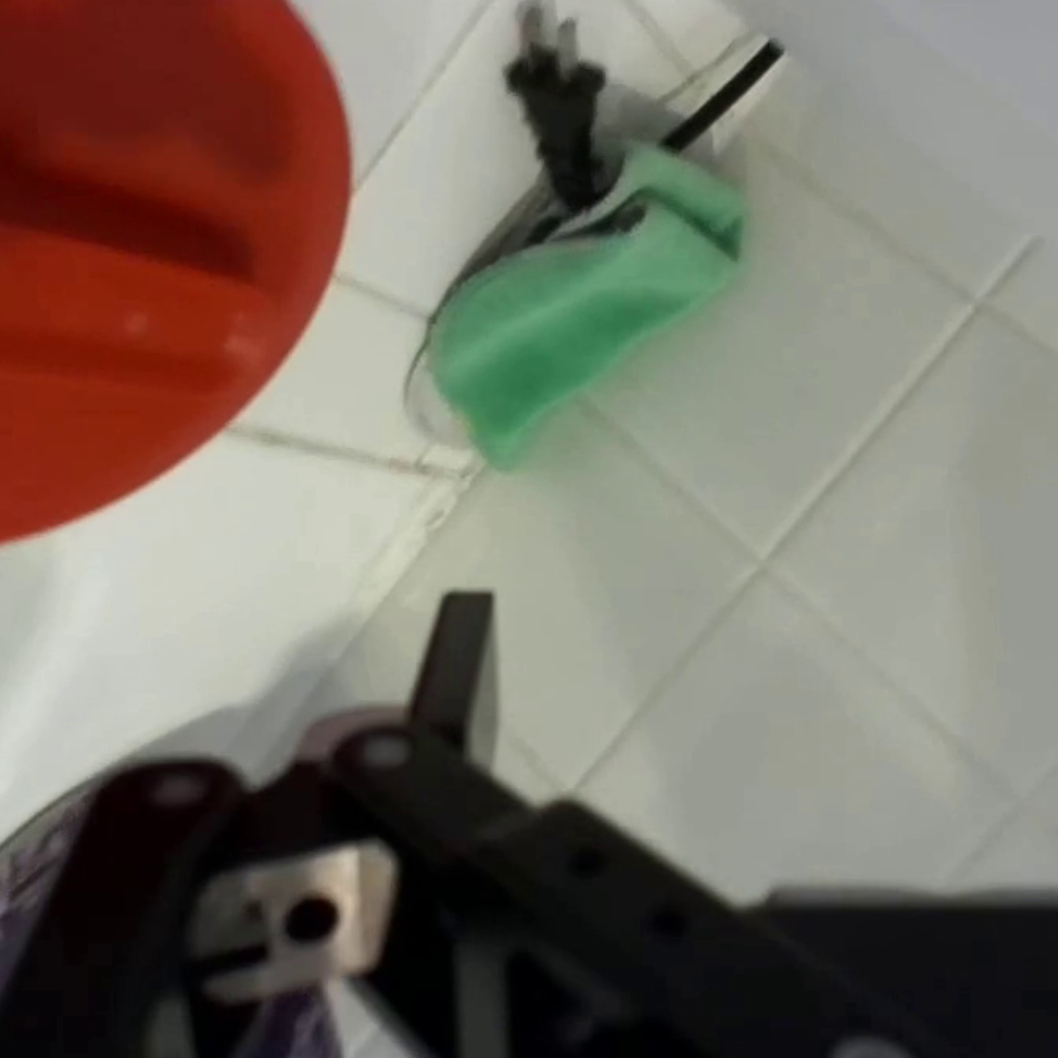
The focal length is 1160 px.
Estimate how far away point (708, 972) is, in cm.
7.8
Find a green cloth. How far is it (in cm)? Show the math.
Position in the image: (540, 322)
Endpoints: (452, 404), (718, 179)
Size in pixels = √((718 - 452)² + (404 - 179)²) = 348 px
Physical size ≈ 11.5 cm
Distance from the camera = focal length × physical size / size in pixels = 1160 × 11.5 / 348 = 38.3 cm
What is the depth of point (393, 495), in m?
0.419
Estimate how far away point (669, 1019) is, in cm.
7.5
